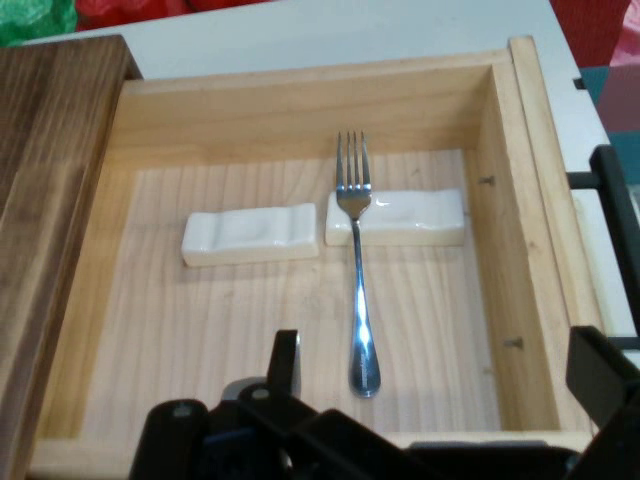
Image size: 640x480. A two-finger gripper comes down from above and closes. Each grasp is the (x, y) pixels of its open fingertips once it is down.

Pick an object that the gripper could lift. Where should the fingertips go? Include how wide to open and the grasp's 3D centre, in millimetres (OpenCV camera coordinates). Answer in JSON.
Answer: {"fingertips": [[251, 273], [255, 206]], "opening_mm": 63, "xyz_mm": [-54, 0, 484]}

